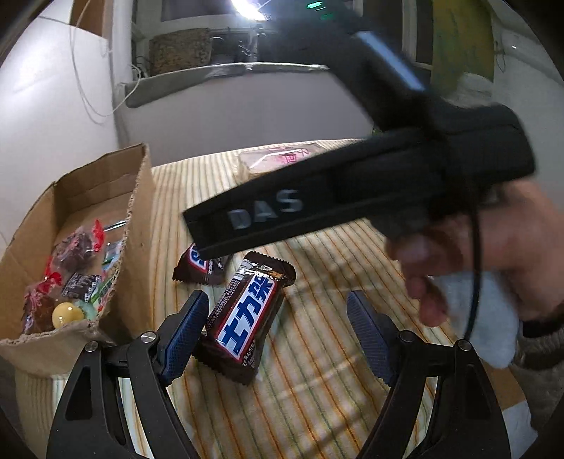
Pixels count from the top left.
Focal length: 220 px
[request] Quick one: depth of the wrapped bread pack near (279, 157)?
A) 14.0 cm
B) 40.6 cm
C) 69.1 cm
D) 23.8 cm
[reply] D
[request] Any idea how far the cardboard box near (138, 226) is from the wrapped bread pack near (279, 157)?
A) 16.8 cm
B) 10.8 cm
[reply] A
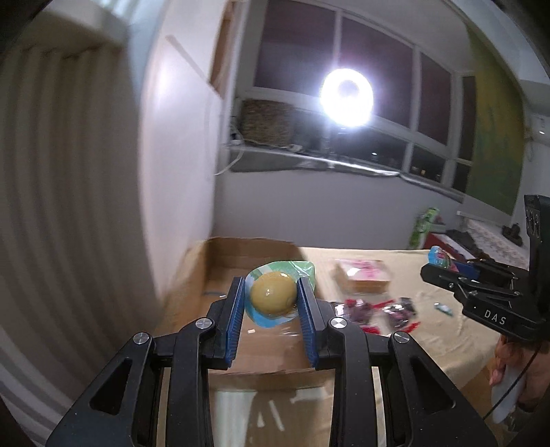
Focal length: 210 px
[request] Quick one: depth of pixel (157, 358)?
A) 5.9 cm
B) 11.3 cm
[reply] A
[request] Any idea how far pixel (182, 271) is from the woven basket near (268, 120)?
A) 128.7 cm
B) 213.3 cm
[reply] A
